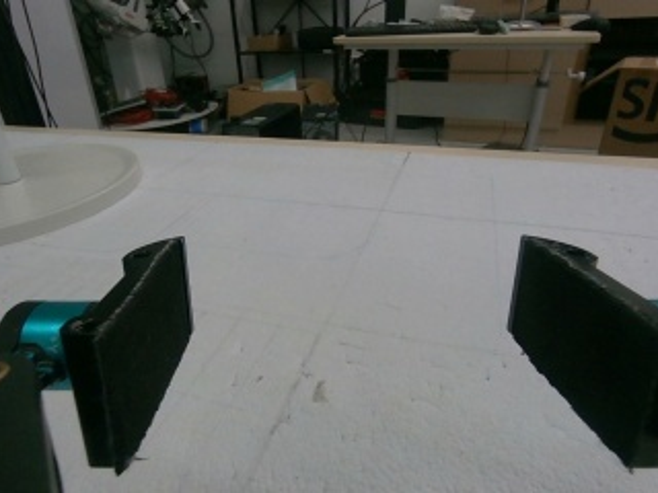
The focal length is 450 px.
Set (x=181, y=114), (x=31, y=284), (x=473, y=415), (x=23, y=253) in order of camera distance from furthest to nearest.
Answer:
(x=181, y=114), (x=23, y=253), (x=31, y=284), (x=473, y=415)

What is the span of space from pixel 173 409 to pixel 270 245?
126mm

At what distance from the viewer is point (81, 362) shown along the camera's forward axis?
62 millimetres

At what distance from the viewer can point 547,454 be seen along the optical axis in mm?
146

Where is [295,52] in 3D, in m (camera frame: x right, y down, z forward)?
(-0.226, -1.275, 2.914)

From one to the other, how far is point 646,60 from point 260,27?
2526 millimetres

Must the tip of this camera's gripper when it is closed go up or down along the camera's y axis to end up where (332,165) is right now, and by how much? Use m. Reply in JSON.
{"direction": "up", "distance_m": 0.077}

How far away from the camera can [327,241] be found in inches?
10.69

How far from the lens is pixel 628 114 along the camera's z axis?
1.442m

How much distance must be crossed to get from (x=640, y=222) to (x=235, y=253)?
0.808 ft

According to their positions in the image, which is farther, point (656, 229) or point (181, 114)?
point (181, 114)

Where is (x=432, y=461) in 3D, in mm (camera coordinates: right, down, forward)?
(33, 69, 144)

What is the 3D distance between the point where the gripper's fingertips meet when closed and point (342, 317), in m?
0.100

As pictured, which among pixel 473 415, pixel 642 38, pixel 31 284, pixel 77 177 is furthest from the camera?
pixel 642 38

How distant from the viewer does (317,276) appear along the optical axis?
0.785ft

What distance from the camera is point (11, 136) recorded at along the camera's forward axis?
531mm

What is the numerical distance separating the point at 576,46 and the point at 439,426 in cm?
143.2

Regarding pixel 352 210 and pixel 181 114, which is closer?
pixel 352 210

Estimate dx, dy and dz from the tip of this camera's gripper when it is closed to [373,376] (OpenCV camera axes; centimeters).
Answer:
(1.5, 4.5, 6.4)

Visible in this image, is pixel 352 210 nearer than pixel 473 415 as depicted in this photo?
No

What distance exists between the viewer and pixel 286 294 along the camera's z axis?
0.738 feet

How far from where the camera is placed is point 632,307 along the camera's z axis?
70 millimetres

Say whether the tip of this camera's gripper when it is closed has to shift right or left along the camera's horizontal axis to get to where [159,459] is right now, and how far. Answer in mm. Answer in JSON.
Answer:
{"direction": "left", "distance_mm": 59}

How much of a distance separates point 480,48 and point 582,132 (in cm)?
98.8

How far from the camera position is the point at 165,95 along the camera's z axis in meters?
2.804

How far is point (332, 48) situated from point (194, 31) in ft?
3.605

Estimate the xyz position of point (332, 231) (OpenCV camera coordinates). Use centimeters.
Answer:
(0.1, -1.0, 28.4)
